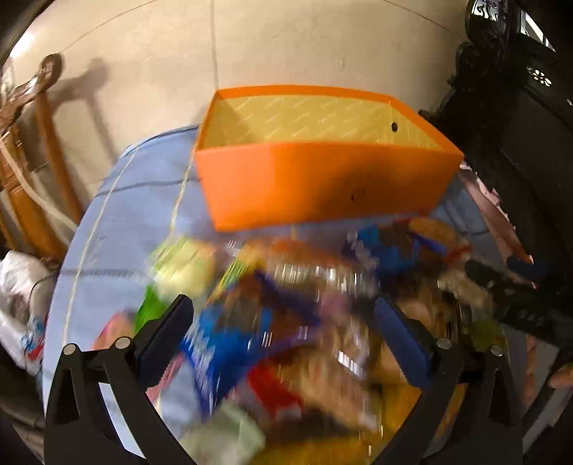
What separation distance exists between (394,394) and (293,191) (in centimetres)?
21.5

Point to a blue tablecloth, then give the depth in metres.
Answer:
(125,221), 0.270 metres

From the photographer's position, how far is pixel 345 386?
0.434 feet

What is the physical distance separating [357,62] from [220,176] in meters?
0.358

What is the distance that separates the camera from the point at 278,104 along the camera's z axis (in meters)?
0.340

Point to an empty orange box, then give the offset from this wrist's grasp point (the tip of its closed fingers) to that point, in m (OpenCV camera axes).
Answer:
(322,186), offset (0.041, -0.087, 0.094)

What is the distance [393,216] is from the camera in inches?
10.99

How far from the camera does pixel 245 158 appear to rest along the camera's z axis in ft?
0.603

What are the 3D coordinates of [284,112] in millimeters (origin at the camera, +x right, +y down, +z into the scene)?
(1, -222, 353)

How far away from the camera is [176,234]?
260 mm

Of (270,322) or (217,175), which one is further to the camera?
(217,175)

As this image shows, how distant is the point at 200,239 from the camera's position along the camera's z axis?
0.846 ft

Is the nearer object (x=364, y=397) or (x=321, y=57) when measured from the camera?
(x=364, y=397)

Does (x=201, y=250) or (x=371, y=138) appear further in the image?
(x=371, y=138)

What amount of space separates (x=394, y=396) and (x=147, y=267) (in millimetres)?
292

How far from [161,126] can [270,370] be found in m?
0.479

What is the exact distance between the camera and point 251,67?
31.4cm

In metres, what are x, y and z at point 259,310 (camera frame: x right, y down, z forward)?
(-0.018, 0.055, 0.155)

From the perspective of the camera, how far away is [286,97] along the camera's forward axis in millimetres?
331

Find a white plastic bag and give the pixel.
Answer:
(18, 286)
